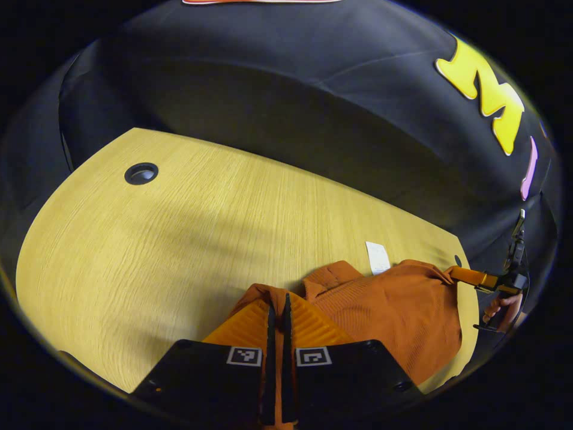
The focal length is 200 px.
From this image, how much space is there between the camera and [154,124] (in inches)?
10.35

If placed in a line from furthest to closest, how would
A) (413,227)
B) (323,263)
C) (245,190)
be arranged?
1. (413,227)
2. (245,190)
3. (323,263)

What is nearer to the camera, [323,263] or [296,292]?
[296,292]

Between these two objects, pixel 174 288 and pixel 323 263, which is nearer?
pixel 174 288

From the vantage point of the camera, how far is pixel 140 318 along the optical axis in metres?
0.106

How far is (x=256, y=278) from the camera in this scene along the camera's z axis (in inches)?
6.96

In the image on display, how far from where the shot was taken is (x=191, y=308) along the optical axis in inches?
5.29

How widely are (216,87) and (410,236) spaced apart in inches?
17.89

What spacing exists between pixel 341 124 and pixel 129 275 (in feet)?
1.100

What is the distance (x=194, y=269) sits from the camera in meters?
0.159

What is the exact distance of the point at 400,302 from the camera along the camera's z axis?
0.654 ft

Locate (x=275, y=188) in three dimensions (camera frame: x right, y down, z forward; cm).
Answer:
(-1.6, -4.3, 27.6)

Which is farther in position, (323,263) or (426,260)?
(426,260)

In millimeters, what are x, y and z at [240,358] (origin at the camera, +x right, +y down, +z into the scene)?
(-19, 69, 58)

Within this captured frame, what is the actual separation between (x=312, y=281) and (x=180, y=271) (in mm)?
132

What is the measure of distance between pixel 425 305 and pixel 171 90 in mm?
543

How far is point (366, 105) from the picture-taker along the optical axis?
0.212 meters

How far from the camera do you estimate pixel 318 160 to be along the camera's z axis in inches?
12.42

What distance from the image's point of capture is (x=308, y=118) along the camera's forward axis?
0.808 feet

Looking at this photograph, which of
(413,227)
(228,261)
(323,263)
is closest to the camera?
(228,261)

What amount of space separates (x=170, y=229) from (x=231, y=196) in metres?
0.093

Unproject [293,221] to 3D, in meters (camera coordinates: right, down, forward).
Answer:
(0.009, 0.009, 0.247)

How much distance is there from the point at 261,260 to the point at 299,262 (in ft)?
0.144
